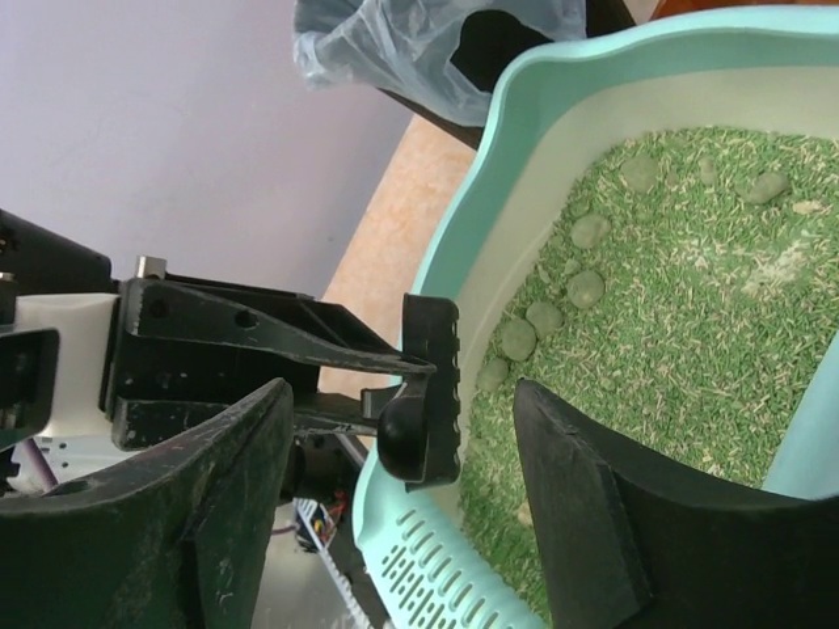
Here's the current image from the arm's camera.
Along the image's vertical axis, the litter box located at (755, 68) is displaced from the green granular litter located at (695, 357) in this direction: up.
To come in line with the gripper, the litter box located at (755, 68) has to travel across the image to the left.
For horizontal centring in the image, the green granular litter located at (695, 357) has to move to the left.
